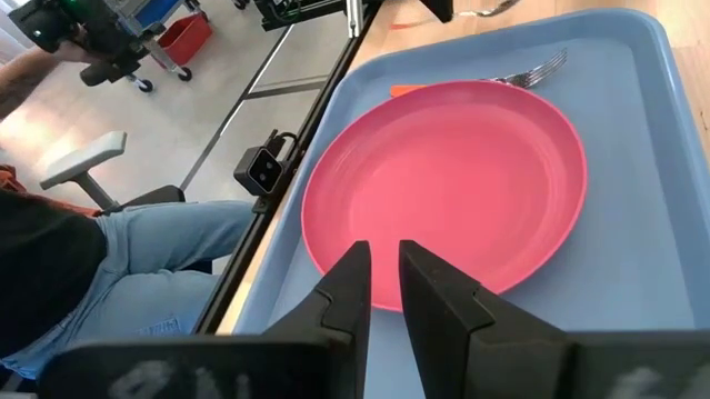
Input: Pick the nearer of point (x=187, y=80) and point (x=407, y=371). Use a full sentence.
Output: Depth-wise, of point (x=187, y=80) and point (x=407, y=371), the nearer is point (x=407, y=371).
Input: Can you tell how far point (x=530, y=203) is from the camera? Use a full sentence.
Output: Point (x=530, y=203) appears at a camera distance of 0.290 m.
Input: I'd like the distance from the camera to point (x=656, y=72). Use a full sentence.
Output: Point (x=656, y=72) lies at roughly 0.307 m from the camera.
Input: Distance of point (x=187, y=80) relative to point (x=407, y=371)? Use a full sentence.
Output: Measured in 3D, the distance from point (x=407, y=371) to point (x=187, y=80) is 3.628 m.
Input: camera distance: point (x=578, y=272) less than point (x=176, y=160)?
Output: Yes
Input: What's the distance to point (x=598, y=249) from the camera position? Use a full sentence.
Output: The distance from the camera to point (x=598, y=249) comes out to 0.256 m.
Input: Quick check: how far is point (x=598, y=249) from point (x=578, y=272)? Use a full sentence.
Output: The 3D distance between point (x=598, y=249) and point (x=578, y=272) comes to 0.024 m.
